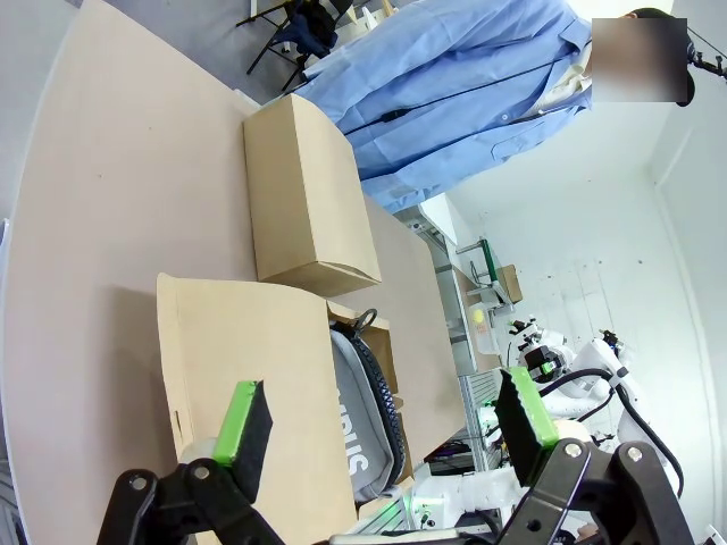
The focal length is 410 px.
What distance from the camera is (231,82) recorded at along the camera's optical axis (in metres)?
1.861

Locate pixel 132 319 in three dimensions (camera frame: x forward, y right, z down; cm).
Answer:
(31.2, -19.6, 3.5)

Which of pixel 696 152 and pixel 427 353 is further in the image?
pixel 696 152

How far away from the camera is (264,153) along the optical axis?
50.6 centimetres

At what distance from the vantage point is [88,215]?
0.291m

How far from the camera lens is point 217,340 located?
31.6 centimetres

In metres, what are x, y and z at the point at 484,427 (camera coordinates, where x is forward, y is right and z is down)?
(2.162, 0.685, 0.843)

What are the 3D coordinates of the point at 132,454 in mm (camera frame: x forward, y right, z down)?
(270, -183, 140)

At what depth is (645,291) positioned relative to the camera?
3.022 m

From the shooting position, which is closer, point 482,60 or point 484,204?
point 482,60

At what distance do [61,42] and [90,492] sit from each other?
0.400 meters

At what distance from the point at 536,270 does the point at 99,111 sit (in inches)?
142.53

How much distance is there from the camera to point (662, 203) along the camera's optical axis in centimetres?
311.6

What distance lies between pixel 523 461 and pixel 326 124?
0.545 metres

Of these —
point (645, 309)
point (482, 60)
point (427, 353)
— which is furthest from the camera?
point (645, 309)

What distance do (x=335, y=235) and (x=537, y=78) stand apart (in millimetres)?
575

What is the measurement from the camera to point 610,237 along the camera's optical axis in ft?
10.667

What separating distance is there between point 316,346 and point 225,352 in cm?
10.9

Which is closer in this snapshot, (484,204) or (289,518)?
(289,518)

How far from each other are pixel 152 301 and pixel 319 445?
202mm

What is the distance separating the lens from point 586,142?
2.940m

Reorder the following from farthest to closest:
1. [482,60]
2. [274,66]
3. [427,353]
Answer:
[274,66]
[427,353]
[482,60]

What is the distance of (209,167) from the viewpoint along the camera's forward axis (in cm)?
45.3
